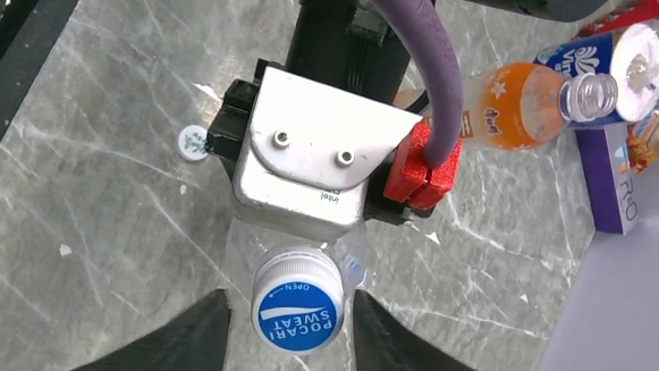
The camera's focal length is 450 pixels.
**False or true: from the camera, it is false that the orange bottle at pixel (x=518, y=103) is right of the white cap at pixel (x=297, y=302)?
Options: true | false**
false

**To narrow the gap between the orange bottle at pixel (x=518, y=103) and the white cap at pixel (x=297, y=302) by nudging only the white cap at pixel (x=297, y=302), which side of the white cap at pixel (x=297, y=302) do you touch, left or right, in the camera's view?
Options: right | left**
left

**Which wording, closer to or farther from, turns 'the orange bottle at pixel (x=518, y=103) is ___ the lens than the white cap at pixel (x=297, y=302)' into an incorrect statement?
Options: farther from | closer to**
closer to

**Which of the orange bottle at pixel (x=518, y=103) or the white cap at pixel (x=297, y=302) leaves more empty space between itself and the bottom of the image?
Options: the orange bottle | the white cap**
the orange bottle

